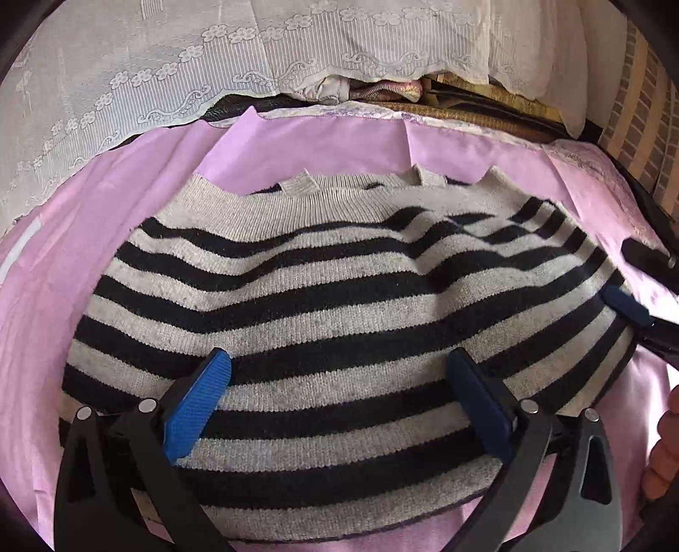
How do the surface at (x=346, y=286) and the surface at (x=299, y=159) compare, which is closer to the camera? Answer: surface at (x=346, y=286)
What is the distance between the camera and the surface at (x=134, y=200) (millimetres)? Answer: 219
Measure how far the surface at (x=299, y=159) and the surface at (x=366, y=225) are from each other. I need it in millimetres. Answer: 167
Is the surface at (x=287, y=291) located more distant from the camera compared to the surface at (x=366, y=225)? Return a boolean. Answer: false
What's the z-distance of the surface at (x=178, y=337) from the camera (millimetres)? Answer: 114
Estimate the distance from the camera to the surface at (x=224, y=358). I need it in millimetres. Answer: 102
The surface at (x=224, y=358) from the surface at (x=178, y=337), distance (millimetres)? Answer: 35
